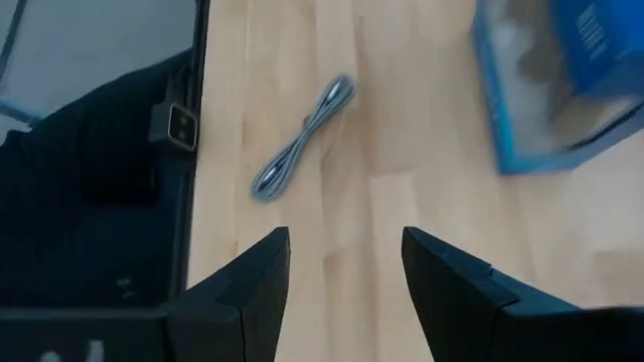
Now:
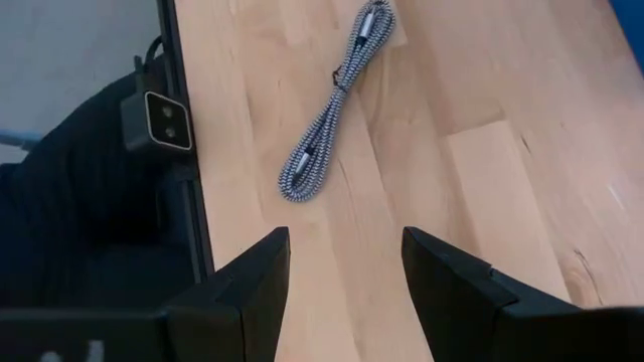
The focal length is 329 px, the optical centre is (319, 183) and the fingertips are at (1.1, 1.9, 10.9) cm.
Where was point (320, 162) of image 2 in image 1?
[282, 176]
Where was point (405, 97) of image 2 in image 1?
[350, 143]
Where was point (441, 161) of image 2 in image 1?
[363, 193]
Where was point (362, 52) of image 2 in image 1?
[325, 110]
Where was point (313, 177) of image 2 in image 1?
[275, 186]
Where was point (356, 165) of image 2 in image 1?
[307, 184]
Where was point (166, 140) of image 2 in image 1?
[178, 139]
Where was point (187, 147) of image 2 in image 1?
[191, 146]
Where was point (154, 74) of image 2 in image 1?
[180, 91]
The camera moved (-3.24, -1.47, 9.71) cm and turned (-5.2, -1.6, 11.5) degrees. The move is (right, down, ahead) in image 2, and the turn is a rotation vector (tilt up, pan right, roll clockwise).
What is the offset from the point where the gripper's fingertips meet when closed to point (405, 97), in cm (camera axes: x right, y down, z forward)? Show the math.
Same point in image 1: (350, 143)
Lens distortion: small
Corrected for the turn = (350, 143) rotated by (5.2, 1.6, -11.5) degrees = (348, 106)
Disparity in x = 348 - 405 = -57 px
Pixels from centre = 348 - 319 = 29 px
Depth = (focal length * move right - pixels from centre * move ahead) / disparity = (329 * (-3.24) - 29 * 9.71) / (-57) = (-1065.96 - 281.59) / (-57) = -1347.55 / (-57) = 23.6 cm
Right of the camera = (x - centre x) * depth / focal length = (405 - 319) * 23.6 / 329 = 6.2 cm
Down from the camera = (y - centre y) * depth / focal length = (97 - 183) * 23.6 / 329 = -6.2 cm
Offset = (right, down, depth) - fingertips = (6.2, -6.2, 23.6) - (1.1, 1.9, 10.9) = (5.1, -8.1, 12.7) cm
Between the fingers? no
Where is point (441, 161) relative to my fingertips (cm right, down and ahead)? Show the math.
Same point in image 1: (363, 193)
Lens distortion: small
Corrected for the turn = (363, 193) rotated by (5.2, 1.6, -11.5) degrees = (371, 153)
Disparity in x = 371 - 441 = -70 px
Pixels from centre = 371 - 319 = 52 px
Depth = (focal length * move right - pixels from centre * move ahead) / disparity = (329 * (-3.24) - 52 * 9.71) / (-70) = (-1065.96 - 504.92) / (-70) = -1570.88 / (-70) = 22.4 cm
Right of the camera = (x - centre x) * depth / focal length = (441 - 319) * 22.4 / 329 = 8.3 cm
Down from the camera = (y - centre y) * depth / focal length = (161 - 183) * 22.4 / 329 = -1.5 cm
Offset = (right, down, depth) - fingertips = (8.3, -1.5, 22.4) - (1.1, 1.9, 10.9) = (7.2, -3.4, 11.5) cm
Between the fingers? no
